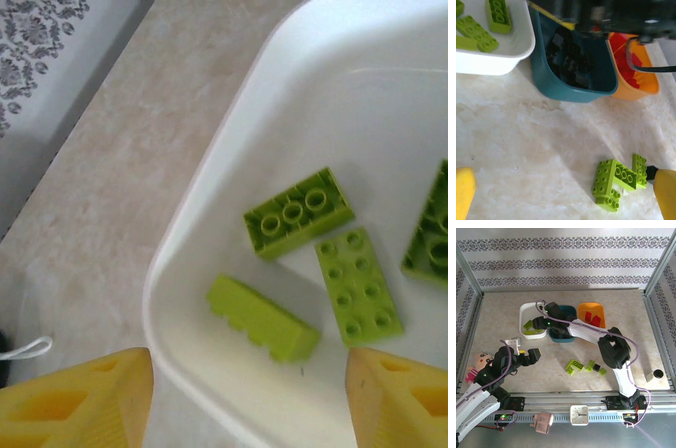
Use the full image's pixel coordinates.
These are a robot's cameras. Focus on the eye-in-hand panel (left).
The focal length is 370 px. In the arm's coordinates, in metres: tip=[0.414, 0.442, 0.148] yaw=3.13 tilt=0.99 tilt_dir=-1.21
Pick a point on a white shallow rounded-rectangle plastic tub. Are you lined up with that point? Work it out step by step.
White shallow rounded-rectangle plastic tub: pixel (369, 121)
Spot straight below the gripper: (364, 385)
Gap right in the image ≈ 0.027 m
Gap up in the image ≈ 0.162 m
Image right, in the arm's axes = (cos(yaw), sin(yaw)) = (cos(3.13), sin(3.13)) = (-1.000, 0.012)
Image up, in the arm's axes = (-sin(yaw), cos(yaw)) = (-0.012, -1.000)
Move = gap right × image right + gap up × image up = 0.027 × (-1.000, 0.012) + 0.162 × (-0.012, -1.000) = (-0.029, -0.162) m
New position = tip + move = (0.414, 0.442) + (-0.029, -0.162) = (0.385, 0.280) m
Distance to move = √((-0.029)² + (-0.162)²) = 0.165 m
Lined up (within 0.02 m)? 0.165 ≥ 0.02, so no
